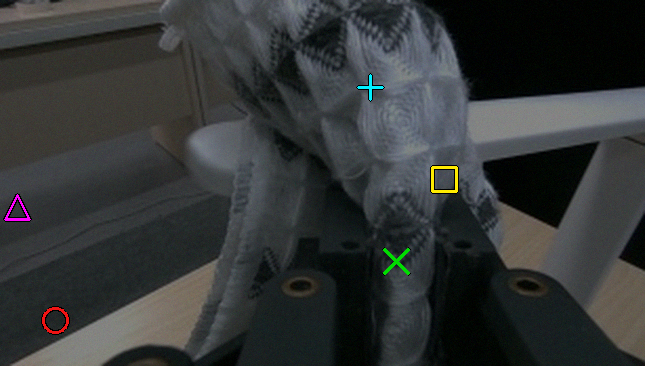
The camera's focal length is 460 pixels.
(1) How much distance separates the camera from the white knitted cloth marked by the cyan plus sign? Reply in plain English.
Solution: I'd say 0.08 metres.
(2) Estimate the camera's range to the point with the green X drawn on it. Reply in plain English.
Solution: Close to 0.08 metres.
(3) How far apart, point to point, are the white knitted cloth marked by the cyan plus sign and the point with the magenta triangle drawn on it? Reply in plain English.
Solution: I'd say 2.10 metres.
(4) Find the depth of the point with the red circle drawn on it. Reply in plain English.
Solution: Depth: 1.33 metres.
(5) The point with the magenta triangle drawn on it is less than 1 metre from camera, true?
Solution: nope
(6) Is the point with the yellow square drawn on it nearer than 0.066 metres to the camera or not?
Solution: nope
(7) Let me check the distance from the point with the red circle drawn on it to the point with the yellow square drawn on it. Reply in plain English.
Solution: It comes to 1.52 metres.
